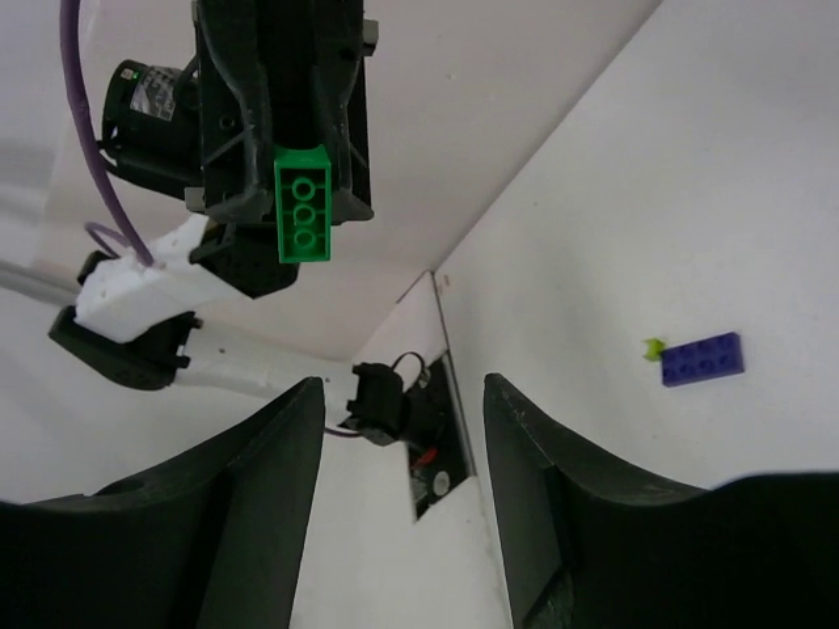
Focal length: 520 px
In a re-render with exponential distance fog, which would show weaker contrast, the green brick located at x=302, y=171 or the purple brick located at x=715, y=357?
the purple brick
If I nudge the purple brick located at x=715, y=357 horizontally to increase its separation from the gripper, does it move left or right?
right
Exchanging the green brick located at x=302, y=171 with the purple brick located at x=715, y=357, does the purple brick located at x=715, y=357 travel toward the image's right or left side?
left
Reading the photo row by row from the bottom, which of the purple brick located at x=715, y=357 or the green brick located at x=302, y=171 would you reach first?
the purple brick
